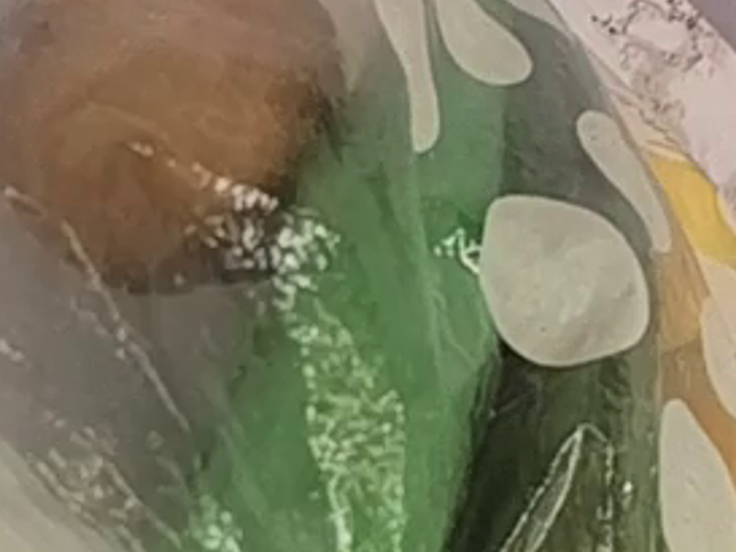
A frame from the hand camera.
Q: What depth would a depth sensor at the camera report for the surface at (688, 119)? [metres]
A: Close to 0.394 m.
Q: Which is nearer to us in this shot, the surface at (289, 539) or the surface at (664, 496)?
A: The surface at (289, 539), it seems.
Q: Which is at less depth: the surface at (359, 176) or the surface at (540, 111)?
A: The surface at (359, 176) is the nearer one.
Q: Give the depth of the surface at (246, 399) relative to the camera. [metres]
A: The camera is 0.097 m from the surface at (246, 399).
